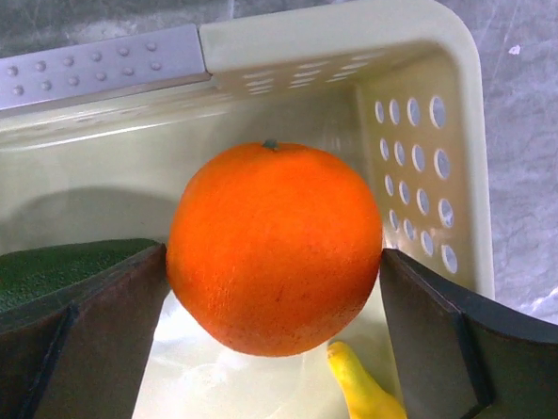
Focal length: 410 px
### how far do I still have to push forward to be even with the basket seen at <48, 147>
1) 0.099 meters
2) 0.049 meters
2)

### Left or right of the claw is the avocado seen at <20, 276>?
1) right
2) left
2)

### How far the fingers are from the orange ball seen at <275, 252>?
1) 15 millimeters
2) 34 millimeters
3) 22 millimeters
2)

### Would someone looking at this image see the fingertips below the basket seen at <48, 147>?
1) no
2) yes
2)

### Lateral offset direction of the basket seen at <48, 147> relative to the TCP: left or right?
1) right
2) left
2)

